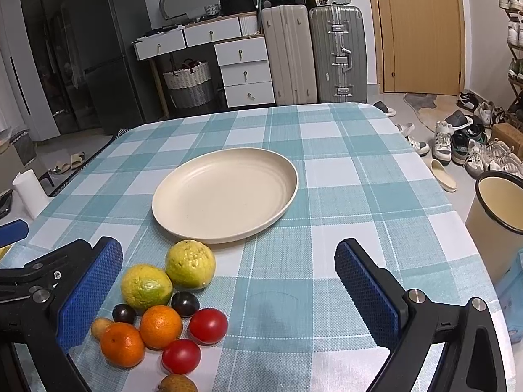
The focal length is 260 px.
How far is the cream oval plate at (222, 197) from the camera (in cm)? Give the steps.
Physical size: about 19.3 cm
Edge pixels: (153, 215), (297, 177)
Size in the image = sqrt((297 - 153)^2 + (215 - 177)^2) = 149 px
Distance from the camera = focal length * physical size / size in the image = 260 * 19.3 / 149 = 33.7 cm
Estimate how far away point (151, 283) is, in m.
0.206
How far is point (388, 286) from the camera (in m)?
0.070
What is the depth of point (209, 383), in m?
0.152
